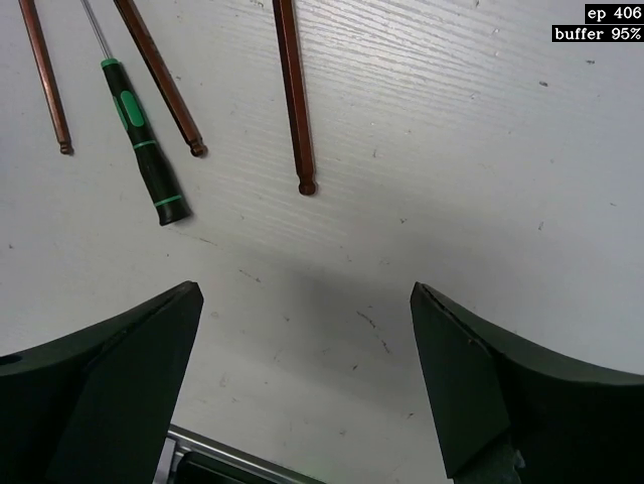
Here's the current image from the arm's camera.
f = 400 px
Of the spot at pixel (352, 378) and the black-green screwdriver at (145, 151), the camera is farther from the spot at pixel (352, 378).
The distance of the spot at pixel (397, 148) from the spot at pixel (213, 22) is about 12.3 cm.
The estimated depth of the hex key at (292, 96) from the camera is 21.2 cm.
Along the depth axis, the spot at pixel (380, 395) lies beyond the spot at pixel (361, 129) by 4.8 cm.
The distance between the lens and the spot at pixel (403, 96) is 20.9 cm.
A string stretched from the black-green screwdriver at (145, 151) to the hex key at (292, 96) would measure 9.2 cm.
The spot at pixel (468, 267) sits 23.1 cm from the camera.
